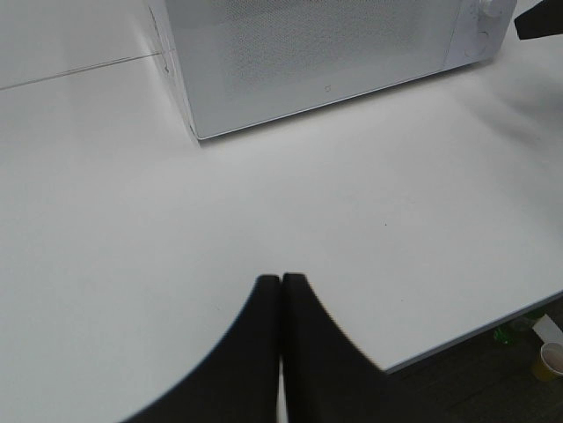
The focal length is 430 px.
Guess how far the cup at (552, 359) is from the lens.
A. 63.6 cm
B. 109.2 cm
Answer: B
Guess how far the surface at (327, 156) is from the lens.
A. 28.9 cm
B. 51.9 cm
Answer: B
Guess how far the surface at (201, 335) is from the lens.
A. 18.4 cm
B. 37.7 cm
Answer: B
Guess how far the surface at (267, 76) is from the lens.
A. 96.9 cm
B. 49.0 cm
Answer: B
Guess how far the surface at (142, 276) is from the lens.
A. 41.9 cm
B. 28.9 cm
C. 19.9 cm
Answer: A
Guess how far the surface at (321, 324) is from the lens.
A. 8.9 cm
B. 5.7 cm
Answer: A
